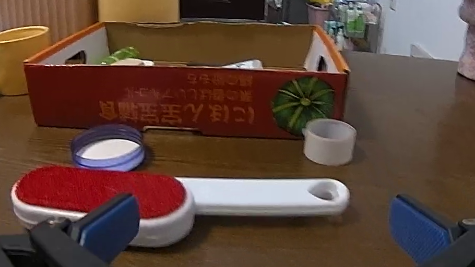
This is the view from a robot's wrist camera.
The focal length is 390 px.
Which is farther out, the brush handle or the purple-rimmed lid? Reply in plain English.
Out of the brush handle and the purple-rimmed lid, the one further from the camera is the purple-rimmed lid.
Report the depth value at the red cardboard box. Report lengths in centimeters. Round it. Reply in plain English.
From the viewpoint of this photo, the red cardboard box is 36 cm away.
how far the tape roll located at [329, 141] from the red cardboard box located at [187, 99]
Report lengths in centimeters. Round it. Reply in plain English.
The segment joining the tape roll and the red cardboard box has a length of 14 cm.
